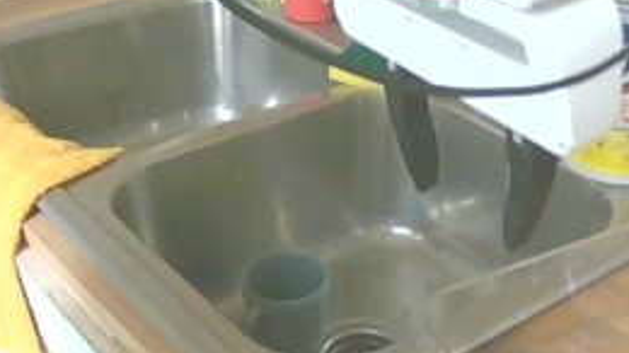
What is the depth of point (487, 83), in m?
0.49
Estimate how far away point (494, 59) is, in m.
0.47
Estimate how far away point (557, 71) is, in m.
0.43
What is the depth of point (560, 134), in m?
0.46
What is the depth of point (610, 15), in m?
0.44
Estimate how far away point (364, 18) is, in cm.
55.7
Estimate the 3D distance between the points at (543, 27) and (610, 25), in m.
0.04
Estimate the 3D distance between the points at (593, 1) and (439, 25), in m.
0.09
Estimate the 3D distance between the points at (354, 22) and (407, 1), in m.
0.06
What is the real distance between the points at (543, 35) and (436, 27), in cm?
9.1
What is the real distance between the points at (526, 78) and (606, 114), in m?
0.04
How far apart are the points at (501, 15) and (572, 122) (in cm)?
5.9
